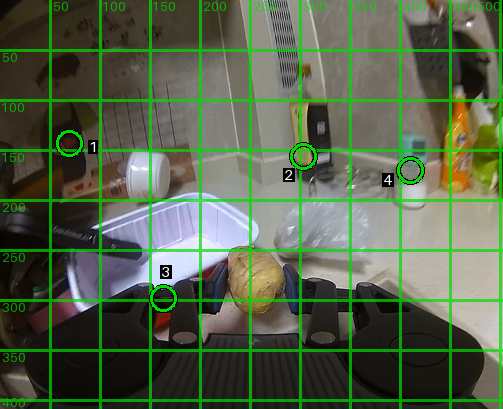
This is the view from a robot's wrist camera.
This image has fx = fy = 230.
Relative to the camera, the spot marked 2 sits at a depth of 19.8 in.
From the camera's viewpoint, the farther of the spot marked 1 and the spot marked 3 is the spot marked 1.
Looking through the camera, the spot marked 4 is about 12.3 in away.
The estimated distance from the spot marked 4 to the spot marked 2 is 9.7 in.
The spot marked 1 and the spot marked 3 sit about 27.7 in from each other.
